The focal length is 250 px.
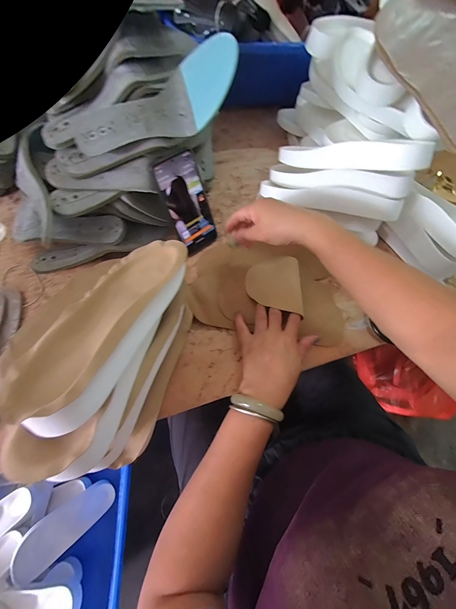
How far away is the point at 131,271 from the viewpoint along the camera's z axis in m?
0.319

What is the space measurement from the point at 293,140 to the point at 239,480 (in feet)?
2.311

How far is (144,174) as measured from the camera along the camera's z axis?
391mm

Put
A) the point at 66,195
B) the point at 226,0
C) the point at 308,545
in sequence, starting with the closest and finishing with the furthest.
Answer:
the point at 308,545 < the point at 66,195 < the point at 226,0

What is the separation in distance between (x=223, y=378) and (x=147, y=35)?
50.3 cm

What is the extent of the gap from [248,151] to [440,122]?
15.52 inches

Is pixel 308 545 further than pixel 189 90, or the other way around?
pixel 189 90

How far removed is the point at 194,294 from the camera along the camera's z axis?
42.6 centimetres

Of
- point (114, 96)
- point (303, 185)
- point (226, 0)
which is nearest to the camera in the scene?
point (114, 96)

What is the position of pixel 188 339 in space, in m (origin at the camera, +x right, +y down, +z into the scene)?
(-0.063, 0.057, 0.407)

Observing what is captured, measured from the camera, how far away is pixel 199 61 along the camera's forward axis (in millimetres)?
336

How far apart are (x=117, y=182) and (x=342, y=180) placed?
14.26 inches

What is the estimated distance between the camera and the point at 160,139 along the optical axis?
370 millimetres

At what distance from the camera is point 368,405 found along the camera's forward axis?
1.652 ft

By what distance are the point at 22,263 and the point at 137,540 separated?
77.9 centimetres

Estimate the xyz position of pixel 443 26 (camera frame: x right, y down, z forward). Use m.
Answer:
(0.293, -0.377, 0.343)

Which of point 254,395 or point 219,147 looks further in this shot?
point 219,147

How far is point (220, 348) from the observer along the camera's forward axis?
40.3cm

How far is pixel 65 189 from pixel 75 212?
40 mm

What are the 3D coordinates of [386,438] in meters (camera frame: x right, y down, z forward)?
(0.290, 0.245, 0.463)

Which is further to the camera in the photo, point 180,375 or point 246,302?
point 246,302

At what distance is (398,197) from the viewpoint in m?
0.406

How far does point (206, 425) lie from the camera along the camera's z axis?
0.474 m
